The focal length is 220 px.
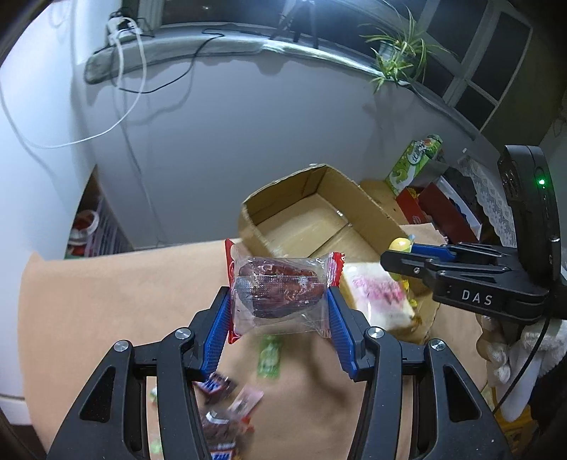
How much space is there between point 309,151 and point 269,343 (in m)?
0.605

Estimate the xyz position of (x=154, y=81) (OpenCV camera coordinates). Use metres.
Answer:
(-0.287, -0.352, 0.345)

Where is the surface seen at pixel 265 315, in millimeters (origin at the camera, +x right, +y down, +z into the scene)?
(-7, 43, 112)

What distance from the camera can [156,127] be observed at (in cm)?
45.2

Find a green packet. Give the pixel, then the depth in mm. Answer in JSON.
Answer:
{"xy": [270, 356], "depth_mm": 207}

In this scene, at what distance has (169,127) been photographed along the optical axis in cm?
46.8

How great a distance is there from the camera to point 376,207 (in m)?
0.288

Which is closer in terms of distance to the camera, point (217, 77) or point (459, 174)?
point (217, 77)

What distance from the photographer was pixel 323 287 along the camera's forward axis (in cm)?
11.6

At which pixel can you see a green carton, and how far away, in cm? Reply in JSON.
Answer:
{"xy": [415, 163], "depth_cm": 71.5}

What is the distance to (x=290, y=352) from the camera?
0.216m

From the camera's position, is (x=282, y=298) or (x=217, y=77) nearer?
(x=282, y=298)

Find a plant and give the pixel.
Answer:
[397,57]

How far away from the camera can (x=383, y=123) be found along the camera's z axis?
2.010 feet

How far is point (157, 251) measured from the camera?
0.248 meters

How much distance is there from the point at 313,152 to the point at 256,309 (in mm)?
652

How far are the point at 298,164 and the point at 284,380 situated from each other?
647 millimetres

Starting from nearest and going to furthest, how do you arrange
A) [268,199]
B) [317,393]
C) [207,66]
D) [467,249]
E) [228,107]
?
[467,249] < [317,393] < [268,199] < [207,66] < [228,107]

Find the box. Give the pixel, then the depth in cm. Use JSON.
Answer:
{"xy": [369, 209], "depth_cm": 29.9}

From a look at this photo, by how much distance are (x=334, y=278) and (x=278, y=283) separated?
0.033 metres

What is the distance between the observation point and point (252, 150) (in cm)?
61.2
